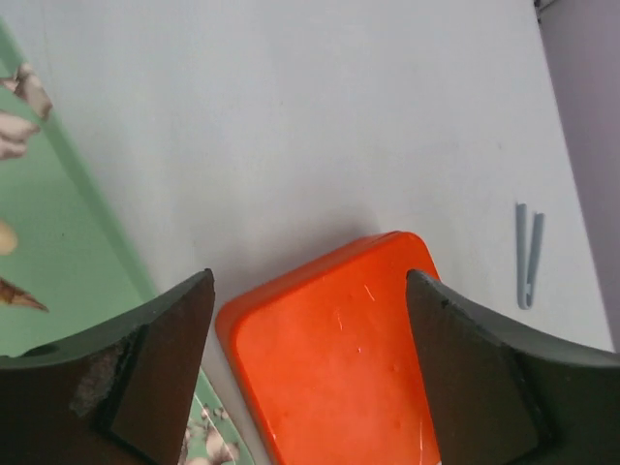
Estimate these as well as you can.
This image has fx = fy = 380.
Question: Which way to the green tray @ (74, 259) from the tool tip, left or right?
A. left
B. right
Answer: A

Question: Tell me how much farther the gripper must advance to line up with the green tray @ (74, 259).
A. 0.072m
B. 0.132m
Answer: A

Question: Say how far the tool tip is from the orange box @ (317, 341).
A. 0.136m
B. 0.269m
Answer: A

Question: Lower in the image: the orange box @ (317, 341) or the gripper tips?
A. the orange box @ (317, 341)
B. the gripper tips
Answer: A

